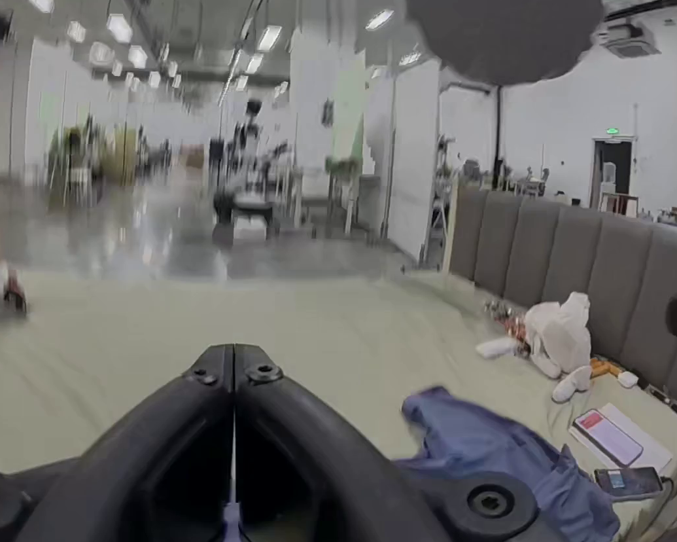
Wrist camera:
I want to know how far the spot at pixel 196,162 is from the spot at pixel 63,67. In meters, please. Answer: 3.62
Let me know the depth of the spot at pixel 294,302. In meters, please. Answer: 1.14
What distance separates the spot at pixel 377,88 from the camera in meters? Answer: 4.06
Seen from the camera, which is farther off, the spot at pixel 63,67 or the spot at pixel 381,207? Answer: spot at pixel 63,67
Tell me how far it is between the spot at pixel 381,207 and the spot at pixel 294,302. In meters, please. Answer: 3.15
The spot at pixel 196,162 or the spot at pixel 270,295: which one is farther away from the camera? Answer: spot at pixel 196,162
